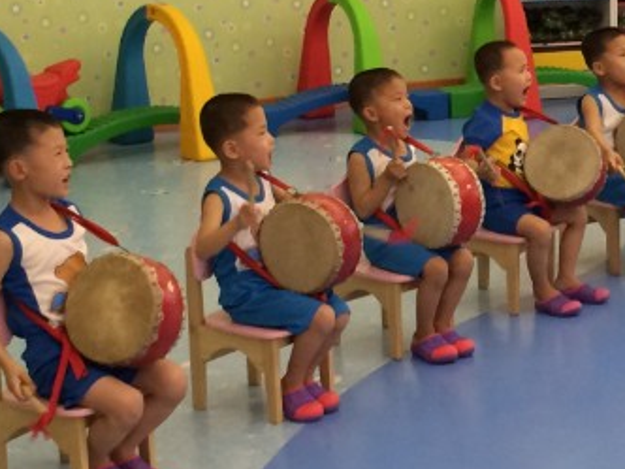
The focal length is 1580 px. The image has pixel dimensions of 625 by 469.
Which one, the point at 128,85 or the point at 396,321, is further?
the point at 128,85

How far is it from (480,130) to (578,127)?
37 centimetres

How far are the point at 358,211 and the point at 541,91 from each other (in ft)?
18.3

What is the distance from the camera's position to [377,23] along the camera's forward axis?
10.7 metres

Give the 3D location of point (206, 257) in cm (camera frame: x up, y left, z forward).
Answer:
(-7, 31, 483)

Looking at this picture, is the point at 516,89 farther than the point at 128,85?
No

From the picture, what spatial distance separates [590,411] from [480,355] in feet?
2.35

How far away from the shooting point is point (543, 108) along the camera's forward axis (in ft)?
33.5

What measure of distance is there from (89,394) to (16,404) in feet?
0.67

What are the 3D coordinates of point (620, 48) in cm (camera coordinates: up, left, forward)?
(75, -123, 621)

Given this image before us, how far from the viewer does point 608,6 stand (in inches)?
426

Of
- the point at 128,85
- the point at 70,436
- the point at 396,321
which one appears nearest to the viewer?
the point at 70,436

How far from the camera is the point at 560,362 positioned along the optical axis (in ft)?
17.4

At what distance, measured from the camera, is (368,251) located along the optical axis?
5.41 m

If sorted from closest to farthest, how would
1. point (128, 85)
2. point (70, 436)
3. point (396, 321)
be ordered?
1. point (70, 436)
2. point (396, 321)
3. point (128, 85)

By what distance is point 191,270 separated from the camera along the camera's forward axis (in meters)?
4.90

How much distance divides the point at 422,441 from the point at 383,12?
6448 millimetres

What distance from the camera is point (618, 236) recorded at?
20.8ft

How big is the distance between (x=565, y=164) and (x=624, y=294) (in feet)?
2.16

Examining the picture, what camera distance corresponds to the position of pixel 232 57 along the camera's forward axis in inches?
408

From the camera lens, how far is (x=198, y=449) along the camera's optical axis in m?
4.69

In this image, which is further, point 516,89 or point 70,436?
point 516,89

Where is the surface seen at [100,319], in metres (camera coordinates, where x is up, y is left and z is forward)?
(-0.22, 0.54, 4.17)
